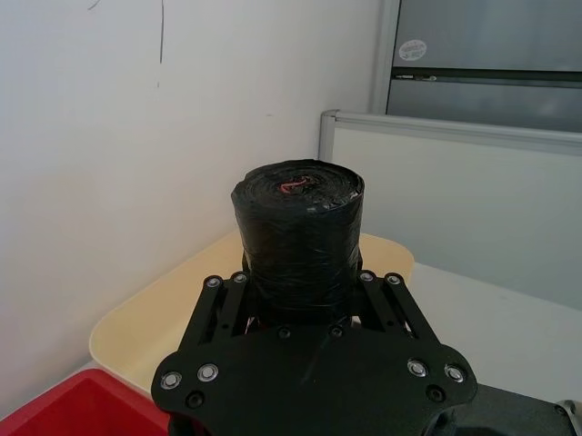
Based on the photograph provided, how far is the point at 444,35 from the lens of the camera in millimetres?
736

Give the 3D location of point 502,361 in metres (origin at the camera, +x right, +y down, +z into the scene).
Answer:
(0.228, 0.163, 0.385)

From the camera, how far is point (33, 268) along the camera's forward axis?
300 millimetres

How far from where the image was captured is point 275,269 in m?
0.120

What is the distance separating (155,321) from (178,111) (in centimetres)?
22.7

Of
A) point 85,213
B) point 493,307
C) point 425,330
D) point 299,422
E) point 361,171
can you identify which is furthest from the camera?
point 361,171

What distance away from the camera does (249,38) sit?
1.451 ft

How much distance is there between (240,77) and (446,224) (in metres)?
0.431

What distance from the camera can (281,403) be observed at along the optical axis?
0.287 feet

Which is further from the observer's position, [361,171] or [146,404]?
[361,171]

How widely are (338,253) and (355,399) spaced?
0.148 feet

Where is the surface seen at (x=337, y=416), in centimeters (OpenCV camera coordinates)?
(1.1, 4.8, 8.4)

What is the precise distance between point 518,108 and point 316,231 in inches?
30.64

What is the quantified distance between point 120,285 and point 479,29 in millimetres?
776

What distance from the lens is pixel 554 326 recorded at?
0.450m

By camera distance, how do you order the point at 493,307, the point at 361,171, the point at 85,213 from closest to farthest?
the point at 85,213 → the point at 493,307 → the point at 361,171

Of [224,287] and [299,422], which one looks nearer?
[299,422]

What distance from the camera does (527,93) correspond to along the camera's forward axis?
0.695 metres

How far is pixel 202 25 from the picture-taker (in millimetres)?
373

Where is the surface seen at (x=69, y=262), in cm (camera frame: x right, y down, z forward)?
(-20.4, 4.5, 32.6)

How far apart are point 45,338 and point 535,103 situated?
0.860 meters

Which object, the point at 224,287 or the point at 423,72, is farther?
the point at 423,72

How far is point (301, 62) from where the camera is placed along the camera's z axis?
56.1 cm
